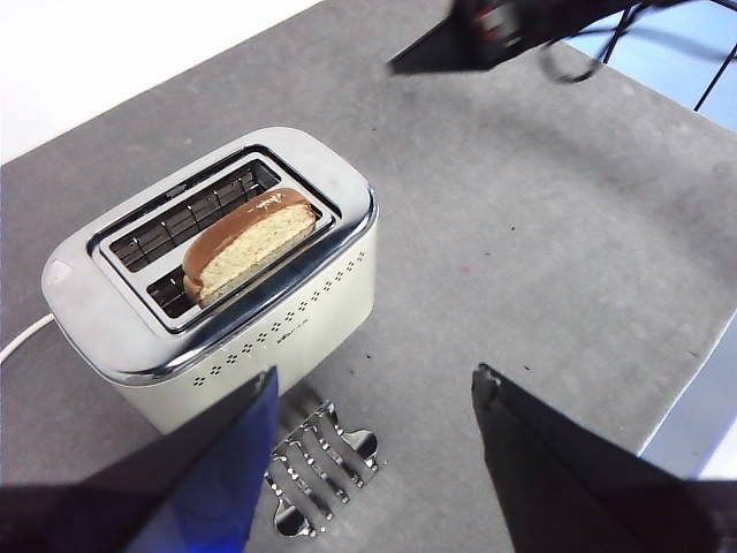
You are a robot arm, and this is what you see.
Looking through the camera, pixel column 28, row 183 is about 26.4 in away.
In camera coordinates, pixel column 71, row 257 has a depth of 15.5 in.
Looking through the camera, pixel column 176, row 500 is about 3.1 in away.
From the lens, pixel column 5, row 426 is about 19.9 in away.
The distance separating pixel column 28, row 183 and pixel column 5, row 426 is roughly 12.8 in.
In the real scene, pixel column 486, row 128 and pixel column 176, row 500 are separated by 29.4 in, point to point.
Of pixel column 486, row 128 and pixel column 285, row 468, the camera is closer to pixel column 285, row 468.
